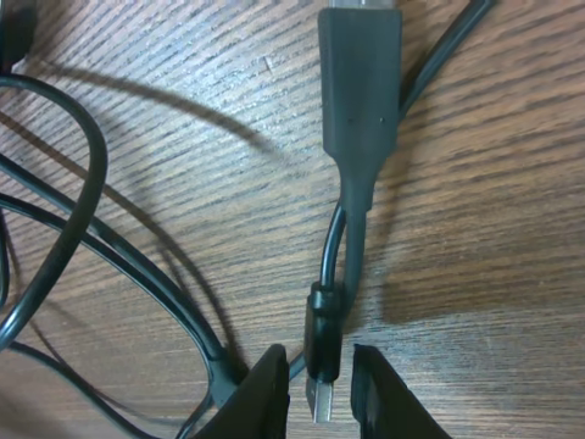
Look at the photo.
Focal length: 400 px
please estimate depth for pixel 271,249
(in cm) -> 11.1 centimetres
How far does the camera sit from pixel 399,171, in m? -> 0.087 metres
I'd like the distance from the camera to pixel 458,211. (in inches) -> 3.3 inches
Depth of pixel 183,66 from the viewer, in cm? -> 10.0 centimetres
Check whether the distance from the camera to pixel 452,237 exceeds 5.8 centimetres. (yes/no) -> yes
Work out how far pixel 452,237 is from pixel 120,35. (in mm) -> 97 millimetres
